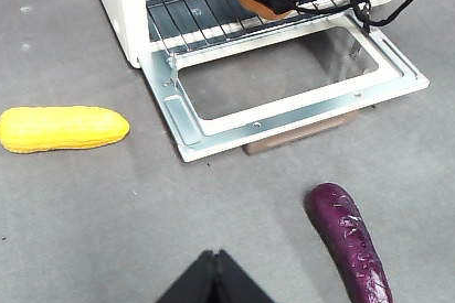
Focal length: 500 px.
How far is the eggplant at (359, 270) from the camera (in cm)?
45.1
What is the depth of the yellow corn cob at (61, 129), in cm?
52.4
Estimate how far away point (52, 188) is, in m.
0.522
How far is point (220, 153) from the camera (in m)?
0.553
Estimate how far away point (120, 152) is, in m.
0.549
